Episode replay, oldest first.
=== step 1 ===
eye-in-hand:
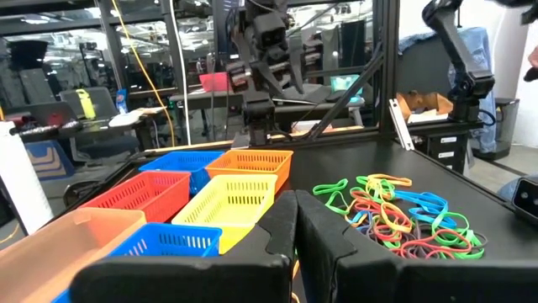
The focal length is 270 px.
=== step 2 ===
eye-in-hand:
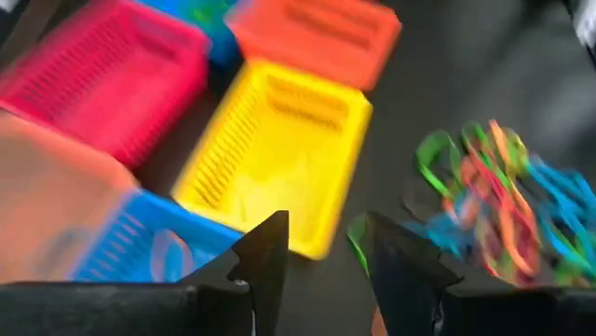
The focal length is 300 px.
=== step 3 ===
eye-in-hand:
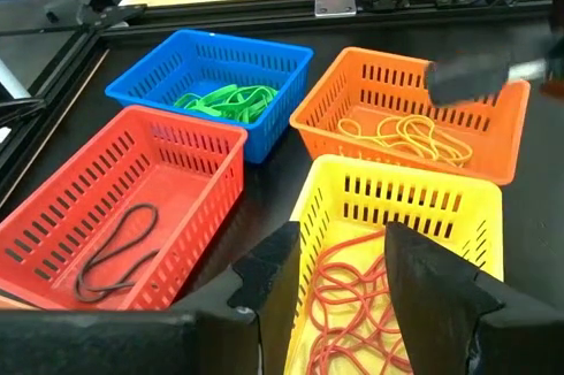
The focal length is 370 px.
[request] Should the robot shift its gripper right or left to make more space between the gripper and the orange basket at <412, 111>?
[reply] left
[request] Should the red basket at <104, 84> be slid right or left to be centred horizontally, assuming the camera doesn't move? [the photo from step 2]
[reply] right
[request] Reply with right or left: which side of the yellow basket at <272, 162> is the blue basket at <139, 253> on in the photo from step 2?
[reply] left
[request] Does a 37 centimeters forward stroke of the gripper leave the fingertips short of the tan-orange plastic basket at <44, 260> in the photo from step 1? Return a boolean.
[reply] False
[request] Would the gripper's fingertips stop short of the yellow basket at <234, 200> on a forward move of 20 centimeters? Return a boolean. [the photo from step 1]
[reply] True
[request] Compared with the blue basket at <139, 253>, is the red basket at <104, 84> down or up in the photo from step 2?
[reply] up
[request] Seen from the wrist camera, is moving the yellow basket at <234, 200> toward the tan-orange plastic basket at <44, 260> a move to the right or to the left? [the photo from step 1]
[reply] left
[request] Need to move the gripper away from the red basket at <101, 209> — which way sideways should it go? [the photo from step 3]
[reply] right
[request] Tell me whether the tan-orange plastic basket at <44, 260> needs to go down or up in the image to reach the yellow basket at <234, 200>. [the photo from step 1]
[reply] up
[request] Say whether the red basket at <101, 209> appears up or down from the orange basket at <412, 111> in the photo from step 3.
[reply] down
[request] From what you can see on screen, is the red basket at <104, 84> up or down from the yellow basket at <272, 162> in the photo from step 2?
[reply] up
